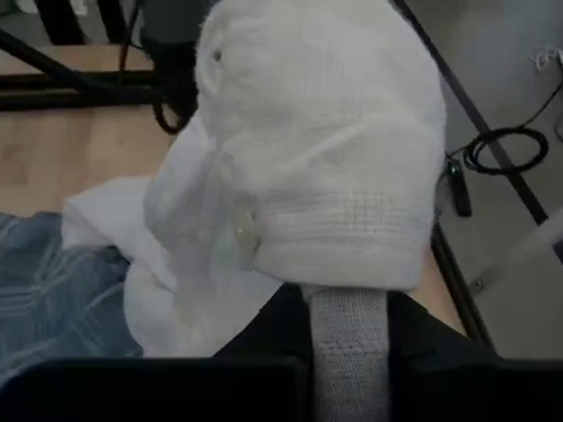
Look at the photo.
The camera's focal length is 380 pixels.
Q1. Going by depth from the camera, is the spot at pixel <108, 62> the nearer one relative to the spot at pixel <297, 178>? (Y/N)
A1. N

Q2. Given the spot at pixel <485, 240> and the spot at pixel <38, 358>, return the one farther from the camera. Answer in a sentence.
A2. As for the spot at pixel <485, 240> and the spot at pixel <38, 358>, the farther away is the spot at pixel <485, 240>.

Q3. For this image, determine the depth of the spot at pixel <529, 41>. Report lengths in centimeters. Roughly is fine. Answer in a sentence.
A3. Judging by eye, the spot at pixel <529, 41> is 242 cm from the camera.

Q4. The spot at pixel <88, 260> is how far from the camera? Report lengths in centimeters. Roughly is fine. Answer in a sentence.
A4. The camera is separated from the spot at pixel <88, 260> by 47 cm.

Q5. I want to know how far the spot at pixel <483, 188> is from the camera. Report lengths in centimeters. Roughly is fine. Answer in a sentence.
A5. In this image, the depth of the spot at pixel <483, 188> is roughly 164 cm.

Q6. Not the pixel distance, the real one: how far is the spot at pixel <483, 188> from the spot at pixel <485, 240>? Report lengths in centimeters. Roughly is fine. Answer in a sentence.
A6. A straight line from the spot at pixel <483, 188> to the spot at pixel <485, 240> would be 27 cm long.

